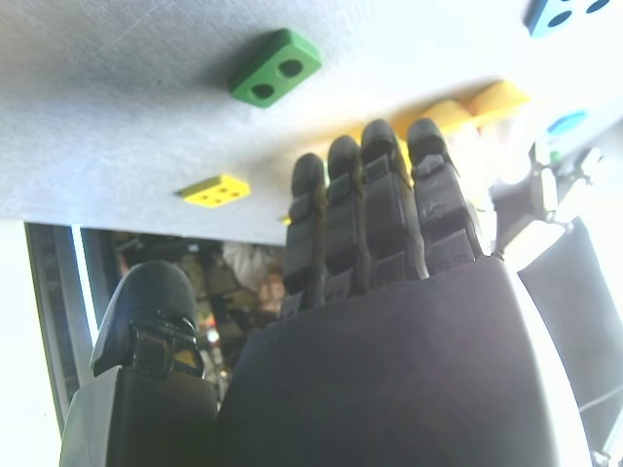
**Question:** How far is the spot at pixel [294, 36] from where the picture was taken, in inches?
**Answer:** 5.5

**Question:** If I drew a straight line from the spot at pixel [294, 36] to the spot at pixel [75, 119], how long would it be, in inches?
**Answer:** 4.4

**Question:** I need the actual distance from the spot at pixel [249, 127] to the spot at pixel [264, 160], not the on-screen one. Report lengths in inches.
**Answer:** 2.0

